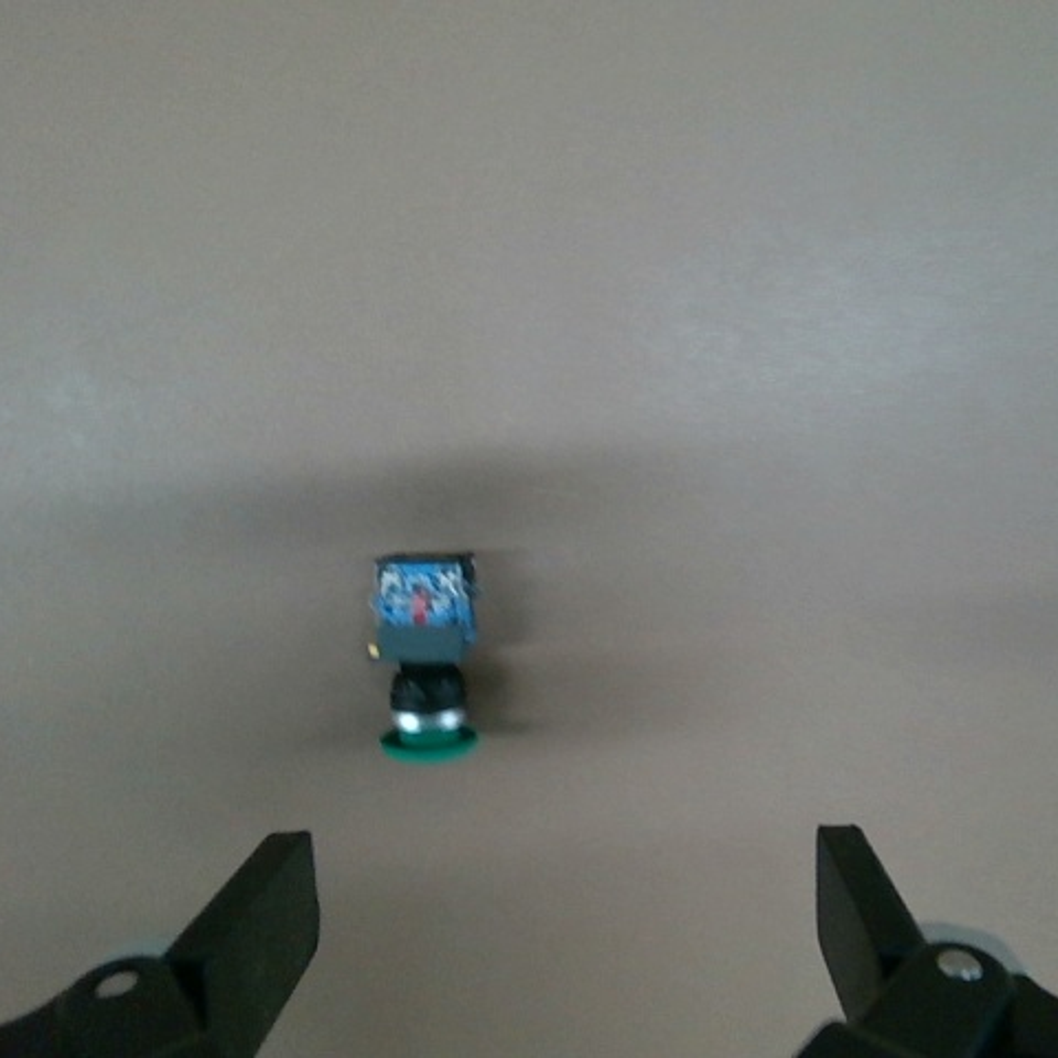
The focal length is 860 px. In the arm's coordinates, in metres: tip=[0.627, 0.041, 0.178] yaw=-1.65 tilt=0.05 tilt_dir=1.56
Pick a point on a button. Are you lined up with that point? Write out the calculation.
Button: at (424, 649)
Where the gripper would land: (615, 626)
Offset right in the image ~ -0.069 m
Offset up in the image ~ 0.000 m
Image right, in the arm's axes = (cos(yaw), sin(yaw)) = (cos(-1.65), sin(-1.65)) = (-0.079, -0.997)
Image up, in the arm's axes = (-sin(yaw), cos(yaw)) = (0.997, -0.079)
Move = offset right * image right + offset up * image up = -0.069 * (-0.079, -0.997) + 0.000 * (0.997, -0.079) = (0.005, 0.069) m
Goal = tip + move = (0.627, 0.041) + (0.005, 0.069) = (0.632, 0.110) m
Length of the move = sqrt(0.005**2 + 0.069**2) = 0.069 m
Lined up (within 0.02 m)? 0.069 >= 0.02, so no
